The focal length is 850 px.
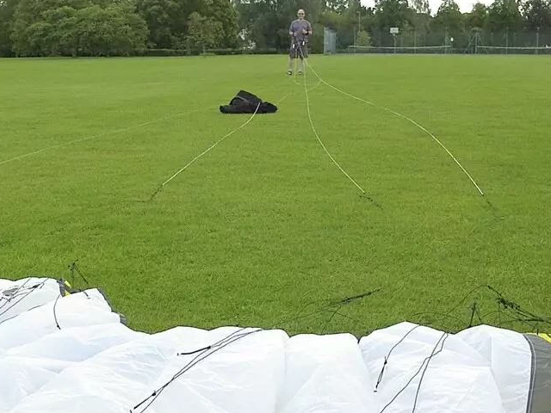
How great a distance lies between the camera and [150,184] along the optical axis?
20.0 ft

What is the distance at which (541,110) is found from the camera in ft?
36.6

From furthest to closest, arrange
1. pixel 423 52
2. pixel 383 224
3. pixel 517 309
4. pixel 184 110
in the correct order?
pixel 423 52, pixel 184 110, pixel 383 224, pixel 517 309

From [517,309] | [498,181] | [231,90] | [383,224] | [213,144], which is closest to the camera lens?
[517,309]

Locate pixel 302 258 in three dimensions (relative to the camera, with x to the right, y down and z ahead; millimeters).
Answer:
(132, 255, 4110)

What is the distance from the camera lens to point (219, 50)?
2329 inches

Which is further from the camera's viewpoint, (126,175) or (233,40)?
(233,40)

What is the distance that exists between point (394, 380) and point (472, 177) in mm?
4141

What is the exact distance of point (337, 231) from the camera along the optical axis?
4.63 meters

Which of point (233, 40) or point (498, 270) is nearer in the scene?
point (498, 270)

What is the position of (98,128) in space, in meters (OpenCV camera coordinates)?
(-2.00, -0.86, 9.75)

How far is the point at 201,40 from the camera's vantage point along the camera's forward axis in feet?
179

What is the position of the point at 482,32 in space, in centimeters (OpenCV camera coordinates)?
(1431, -1191, 6028)

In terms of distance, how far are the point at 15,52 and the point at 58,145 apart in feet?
167

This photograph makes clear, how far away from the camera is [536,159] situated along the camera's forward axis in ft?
22.9

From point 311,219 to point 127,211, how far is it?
114 cm

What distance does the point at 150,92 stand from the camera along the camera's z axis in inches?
618

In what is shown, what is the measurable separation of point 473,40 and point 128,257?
55792 mm

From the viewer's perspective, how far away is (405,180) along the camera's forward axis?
20.0 feet

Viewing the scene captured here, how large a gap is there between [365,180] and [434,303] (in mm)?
2801

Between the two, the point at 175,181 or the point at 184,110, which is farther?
the point at 184,110

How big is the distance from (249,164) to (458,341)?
14.7 ft

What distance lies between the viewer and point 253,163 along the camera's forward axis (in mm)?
6930
